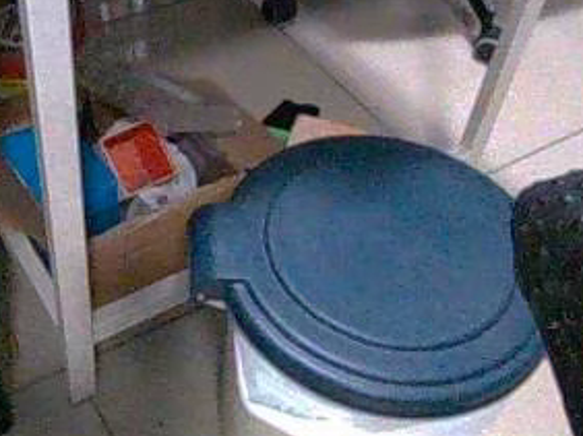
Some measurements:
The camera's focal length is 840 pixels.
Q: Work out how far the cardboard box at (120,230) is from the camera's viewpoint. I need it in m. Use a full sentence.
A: Measured from the camera, the cardboard box at (120,230) is 0.862 m away.
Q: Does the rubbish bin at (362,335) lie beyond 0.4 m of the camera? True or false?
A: true
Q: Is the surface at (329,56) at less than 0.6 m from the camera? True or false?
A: false
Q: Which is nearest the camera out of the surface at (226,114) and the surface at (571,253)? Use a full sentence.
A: Checking the surface at (226,114) against the surface at (571,253), the one with less depth is the surface at (571,253).
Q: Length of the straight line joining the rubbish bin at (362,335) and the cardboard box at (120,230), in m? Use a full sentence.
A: The cardboard box at (120,230) lies at a distance from the rubbish bin at (362,335) of about 0.351 m.
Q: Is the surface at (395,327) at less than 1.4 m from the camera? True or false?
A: true
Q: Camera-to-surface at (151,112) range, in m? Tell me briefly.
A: The surface at (151,112) is at a depth of 0.928 m.
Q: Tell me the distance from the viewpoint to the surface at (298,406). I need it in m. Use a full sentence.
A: From the viewpoint of this photo, the surface at (298,406) is 0.624 m away.
